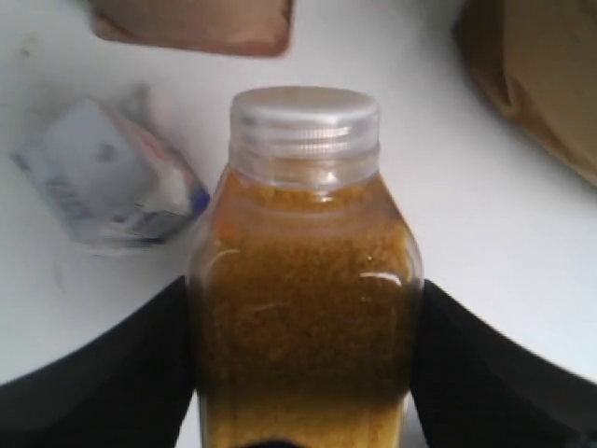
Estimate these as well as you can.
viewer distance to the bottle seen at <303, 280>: 8.9 centimeters
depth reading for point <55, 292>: 27.8 centimeters
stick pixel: not visible
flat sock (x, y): no flat sock visible
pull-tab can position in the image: not in frame
